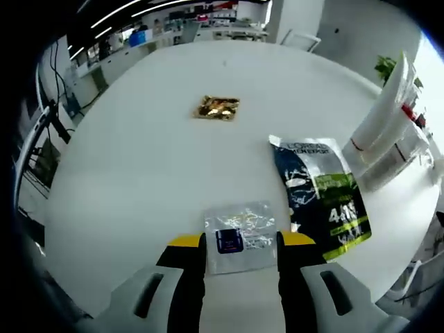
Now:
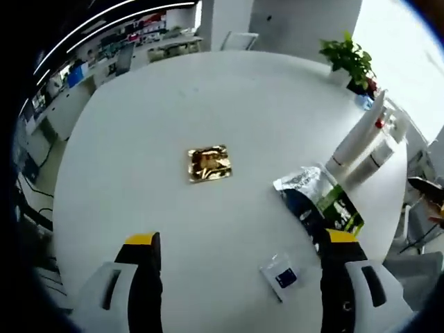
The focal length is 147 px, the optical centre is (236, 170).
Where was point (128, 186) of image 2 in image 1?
[144, 112]
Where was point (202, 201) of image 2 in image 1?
[194, 132]
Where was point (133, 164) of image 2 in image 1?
[157, 99]
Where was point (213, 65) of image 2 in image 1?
[263, 51]
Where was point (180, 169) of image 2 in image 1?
[191, 107]
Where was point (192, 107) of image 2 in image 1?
[226, 72]
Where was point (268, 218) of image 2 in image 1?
[249, 166]
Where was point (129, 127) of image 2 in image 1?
[167, 77]
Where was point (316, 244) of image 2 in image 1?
[297, 223]
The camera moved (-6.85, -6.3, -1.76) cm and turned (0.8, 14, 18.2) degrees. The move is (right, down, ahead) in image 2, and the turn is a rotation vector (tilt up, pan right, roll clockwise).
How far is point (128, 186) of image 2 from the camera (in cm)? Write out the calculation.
Same point in image 1: (144, 112)
Lens distortion: too large to triangulate
Depth ≈ 18.4 cm
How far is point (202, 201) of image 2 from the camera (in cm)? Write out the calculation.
Same point in image 1: (194, 132)
Lens distortion: small
Corrected for the turn = (194, 132) rotated by (-0.8, -14, -18.2) degrees = (141, 153)
Parallax in x = 141 - 202 = -61 px
Pixels from centre = 141 - 236 = -95 px
Depth = (focal length * move right - pixels from centre * move ahead) / parallax = (147 * (-6.85) - (-95) * (-1.76)) / (-61) = (-1006.95 - 167.2) / (-61) = -1174.15 / (-61) = 19.2 cm
